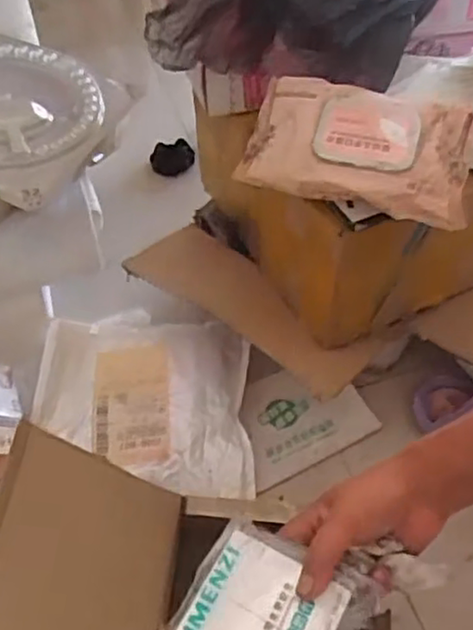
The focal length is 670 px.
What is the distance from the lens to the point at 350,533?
441 millimetres

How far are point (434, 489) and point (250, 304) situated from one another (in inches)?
12.15

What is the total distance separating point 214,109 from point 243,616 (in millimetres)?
452

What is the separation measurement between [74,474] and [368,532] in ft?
0.724

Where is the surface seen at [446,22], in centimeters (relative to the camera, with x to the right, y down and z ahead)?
(20.8, -28.8, 64.8)

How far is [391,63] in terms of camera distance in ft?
1.907

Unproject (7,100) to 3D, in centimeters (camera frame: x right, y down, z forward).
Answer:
(-24.8, -23.4, 75.2)

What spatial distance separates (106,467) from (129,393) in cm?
17.4

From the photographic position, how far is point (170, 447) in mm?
668

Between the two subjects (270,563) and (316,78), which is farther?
(316,78)

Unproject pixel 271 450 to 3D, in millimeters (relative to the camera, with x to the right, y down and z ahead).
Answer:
(39, 145, 724)

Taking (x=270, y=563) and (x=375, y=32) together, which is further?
(x=375, y=32)

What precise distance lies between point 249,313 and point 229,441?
13.0 centimetres

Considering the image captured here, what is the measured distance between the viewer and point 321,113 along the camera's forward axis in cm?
54.2

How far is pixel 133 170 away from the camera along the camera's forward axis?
1013 millimetres

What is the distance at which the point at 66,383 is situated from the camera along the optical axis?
28.52 inches

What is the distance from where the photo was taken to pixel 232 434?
2.238 feet

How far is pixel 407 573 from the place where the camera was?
17.86 inches

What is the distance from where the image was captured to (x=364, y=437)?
2.386 ft

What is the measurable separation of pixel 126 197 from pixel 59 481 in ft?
1.817
